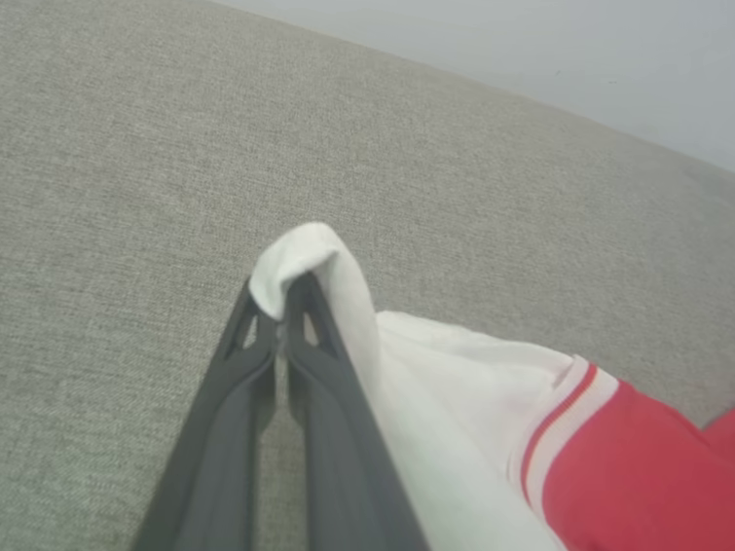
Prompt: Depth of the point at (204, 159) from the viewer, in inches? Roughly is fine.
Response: 8 inches

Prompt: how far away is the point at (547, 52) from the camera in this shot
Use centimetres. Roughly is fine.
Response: 59 centimetres

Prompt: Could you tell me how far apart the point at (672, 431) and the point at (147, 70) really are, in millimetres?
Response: 294 millimetres

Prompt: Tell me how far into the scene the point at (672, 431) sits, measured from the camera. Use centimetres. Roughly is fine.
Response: 20 centimetres

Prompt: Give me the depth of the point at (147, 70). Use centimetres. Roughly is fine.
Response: 24 centimetres

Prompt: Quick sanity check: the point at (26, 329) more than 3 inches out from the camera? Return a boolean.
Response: true

